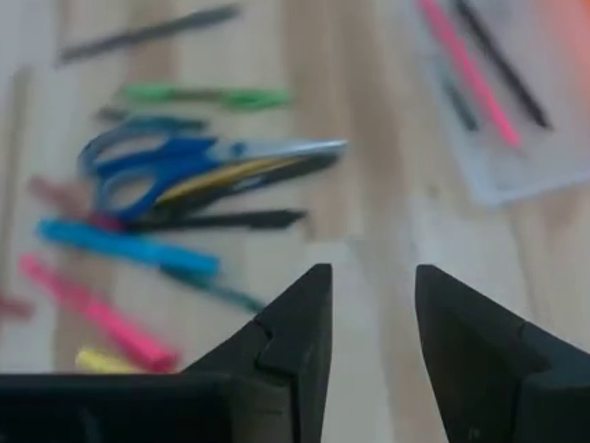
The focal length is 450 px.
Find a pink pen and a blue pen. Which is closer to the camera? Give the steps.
Pink pen: at (443, 29), depth ≈ 38.4 cm
Blue pen: at (78, 235), depth ≈ 31.4 cm
Depths: 31.4 < 38.4
Closer: blue pen
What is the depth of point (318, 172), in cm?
34.5
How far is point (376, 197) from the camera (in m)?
0.340
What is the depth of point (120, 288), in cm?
31.6
